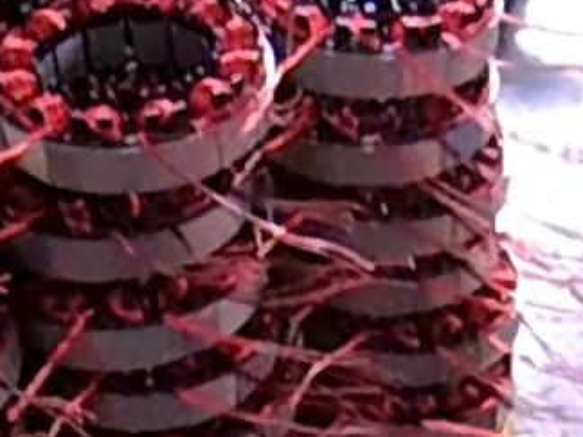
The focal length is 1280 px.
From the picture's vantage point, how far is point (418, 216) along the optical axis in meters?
0.438

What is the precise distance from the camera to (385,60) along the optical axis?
0.406 m

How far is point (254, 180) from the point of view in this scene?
39.6 cm

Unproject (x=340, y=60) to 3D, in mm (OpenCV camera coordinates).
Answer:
(15, -50, 407)

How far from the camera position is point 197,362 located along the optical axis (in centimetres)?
41.8

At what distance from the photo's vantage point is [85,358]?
40.3 cm

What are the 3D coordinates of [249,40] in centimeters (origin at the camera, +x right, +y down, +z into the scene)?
(-1.3, -5.6, 40.3)

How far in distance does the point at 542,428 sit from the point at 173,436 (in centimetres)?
17.0

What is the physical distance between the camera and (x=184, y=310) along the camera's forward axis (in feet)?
1.307

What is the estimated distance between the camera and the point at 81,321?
392mm

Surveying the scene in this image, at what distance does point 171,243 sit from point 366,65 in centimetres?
8.8

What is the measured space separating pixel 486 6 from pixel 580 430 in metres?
0.191

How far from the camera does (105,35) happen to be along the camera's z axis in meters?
0.423

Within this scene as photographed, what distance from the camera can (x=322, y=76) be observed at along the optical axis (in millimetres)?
410

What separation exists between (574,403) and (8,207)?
262mm

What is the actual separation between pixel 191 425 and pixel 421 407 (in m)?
0.102

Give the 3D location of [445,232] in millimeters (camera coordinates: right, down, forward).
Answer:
(52, 5, 442)

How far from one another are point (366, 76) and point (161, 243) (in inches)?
3.47
